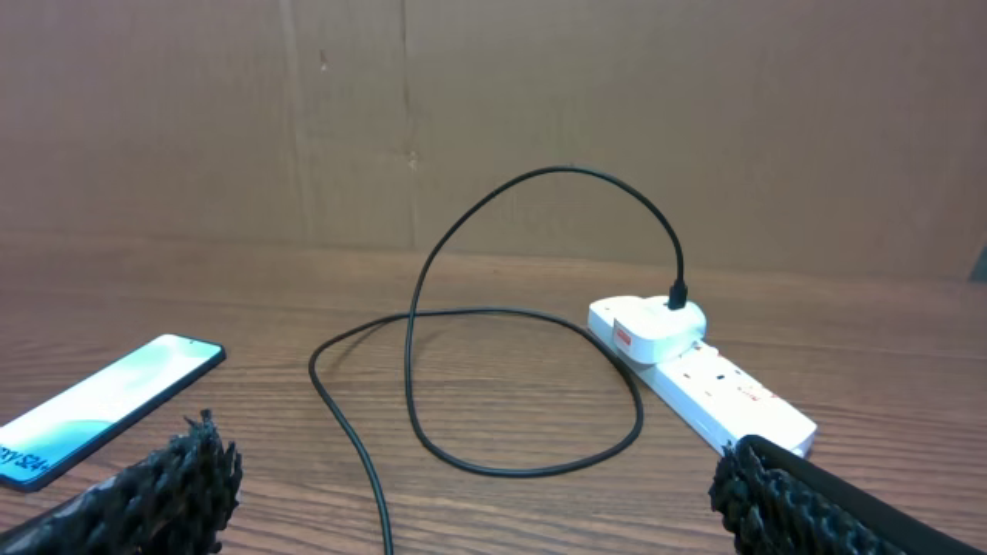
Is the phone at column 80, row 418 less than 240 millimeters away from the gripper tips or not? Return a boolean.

False

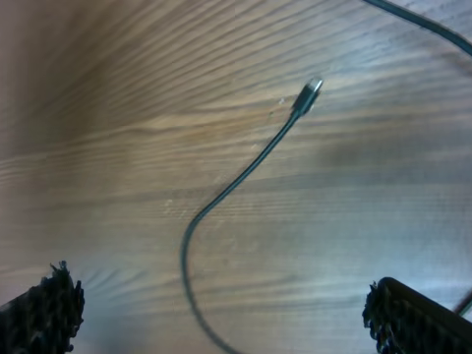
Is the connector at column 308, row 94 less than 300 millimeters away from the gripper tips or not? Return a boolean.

True

